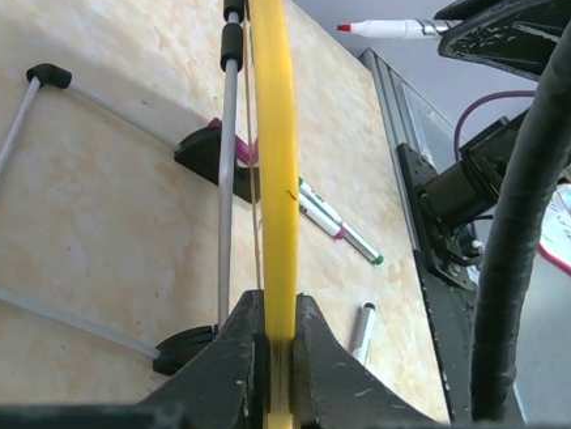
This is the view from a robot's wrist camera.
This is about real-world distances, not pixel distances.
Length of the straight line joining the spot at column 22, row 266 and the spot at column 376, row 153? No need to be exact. approximately 46 centimeters
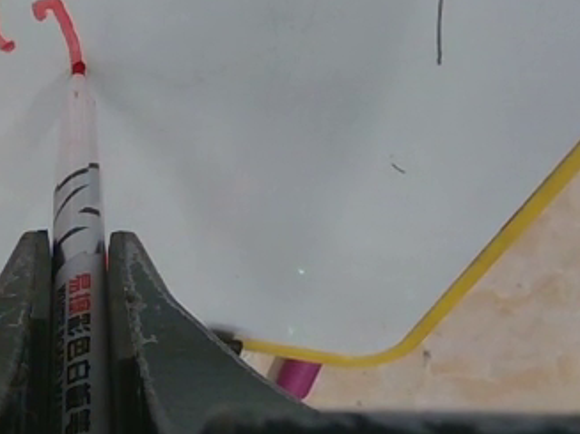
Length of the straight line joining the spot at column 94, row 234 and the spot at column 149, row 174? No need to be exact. approximately 8 centimeters
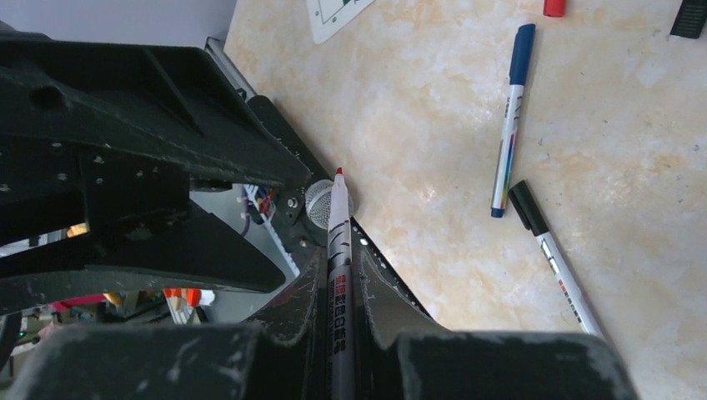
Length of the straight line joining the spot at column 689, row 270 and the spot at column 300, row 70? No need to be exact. approximately 42 centimeters
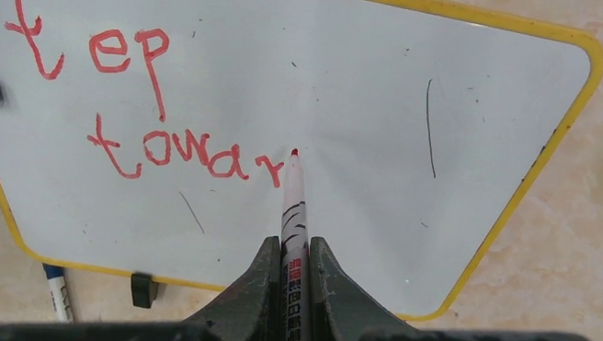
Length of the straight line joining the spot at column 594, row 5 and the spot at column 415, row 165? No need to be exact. approximately 30 centimeters
